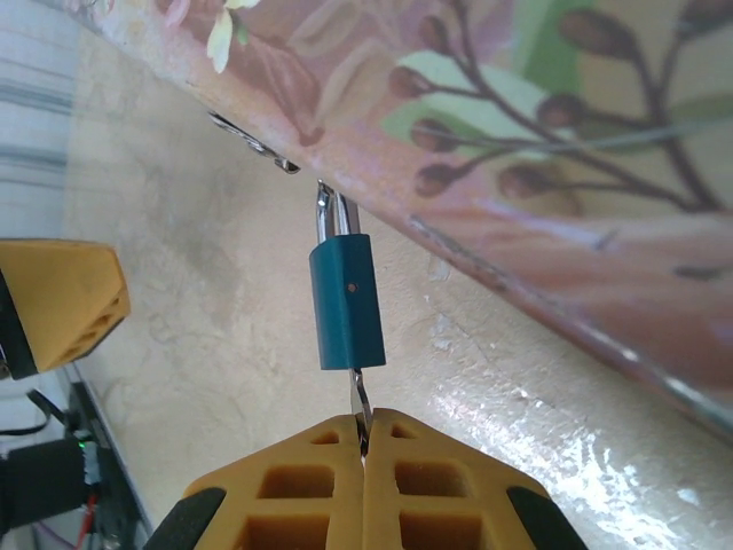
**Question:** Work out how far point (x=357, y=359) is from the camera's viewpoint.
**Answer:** 8.0 cm.

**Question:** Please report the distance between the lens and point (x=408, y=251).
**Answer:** Maybe 15.0 cm.

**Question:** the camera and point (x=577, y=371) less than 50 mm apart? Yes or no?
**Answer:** No.

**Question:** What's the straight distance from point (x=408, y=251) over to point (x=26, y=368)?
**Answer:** Somewhere around 17.0 cm.

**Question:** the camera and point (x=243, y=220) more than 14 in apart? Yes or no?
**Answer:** No.

